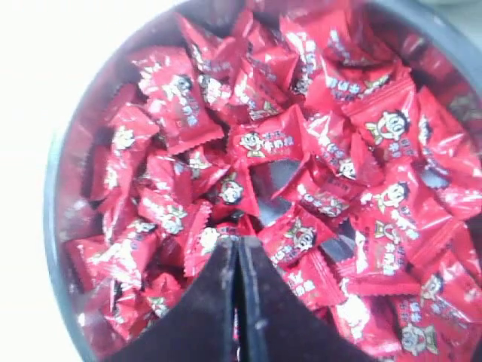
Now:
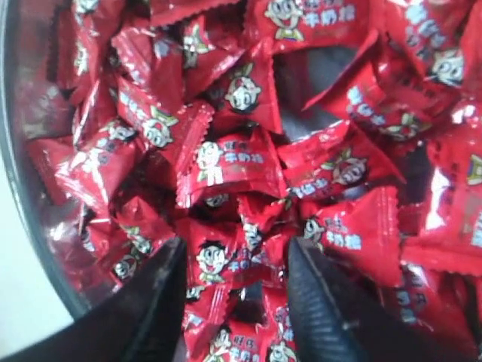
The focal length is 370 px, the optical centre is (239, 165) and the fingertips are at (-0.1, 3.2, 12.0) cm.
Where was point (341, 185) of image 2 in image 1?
[300, 249]
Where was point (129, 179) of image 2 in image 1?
[151, 262]
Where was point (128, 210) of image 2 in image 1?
[157, 284]
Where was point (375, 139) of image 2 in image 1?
[317, 215]
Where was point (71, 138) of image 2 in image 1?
[102, 236]
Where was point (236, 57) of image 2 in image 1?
[224, 169]
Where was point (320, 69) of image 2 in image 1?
[278, 174]
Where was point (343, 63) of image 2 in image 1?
[291, 170]
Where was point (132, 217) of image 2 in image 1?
[159, 289]
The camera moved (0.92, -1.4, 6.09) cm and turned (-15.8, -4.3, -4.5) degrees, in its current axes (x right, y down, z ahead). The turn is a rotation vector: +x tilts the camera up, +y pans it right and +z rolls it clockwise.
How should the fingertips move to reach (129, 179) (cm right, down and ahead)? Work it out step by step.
In image 1: (151, 262)
Lens distortion: small
Without the rotation = (151, 262) rotated by (15.8, 4.3, 4.5) degrees = (179, 151)
Parallax in x = 179 - 129 = 50 px
Pixels from centre = 179 - 239 = -60 px
Depth = (focal length * move right - pixels from centre * move ahead) / parallax = (370 * 0.92 - (-60) * 6.09) / 50 = (340.4 - (-365.4)) / 50 = 705.8 / 50 = 14.1 cm
Right of the camera = (x - centre x) * depth / focal length = (129 - 239) * 14.1 / 370 = -4.2 cm
Down from the camera = (y - centre y) * depth / focal length = (179 - 165) * 14.1 / 370 = 0.5 cm
From the fingertips = (right, down, depth) - fingertips = (-4.2, 0.5, 14.1) - (-0.1, 3.2, 12.0) = (-4.1, -2.7, 2.1) cm
Would the fingertips close on that exact spot? no
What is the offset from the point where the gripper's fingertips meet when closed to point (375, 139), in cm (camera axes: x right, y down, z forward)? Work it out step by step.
In image 1: (317, 215)
Lens distortion: small
Without the rotation = (317, 215) rotated by (15.8, 4.3, 4.5) degrees = (346, 120)
Parallax in x = 346 - 375 = -29 px
Pixels from centre = 346 - 239 = 107 px
Depth = (focal length * move right - pixels from centre * move ahead) / parallax = (370 * 0.92 - 107 * 6.09) / (-29) = (340.4 - 651.63) / (-29) = -311.23 / (-29) = 10.7 cm
Right of the camera = (x - centre x) * depth / focal length = (375 - 239) * 10.7 / 370 = 3.9 cm
Down from the camera = (y - centre y) * depth / focal length = (139 - 165) * 10.7 / 370 = -0.8 cm
From the fingertips = (right, down, depth) - fingertips = (3.9, -0.8, 10.7) - (-0.1, 3.2, 12.0) = (4.0, -4.0, -1.3) cm
Would the fingertips close on that exact spot? no
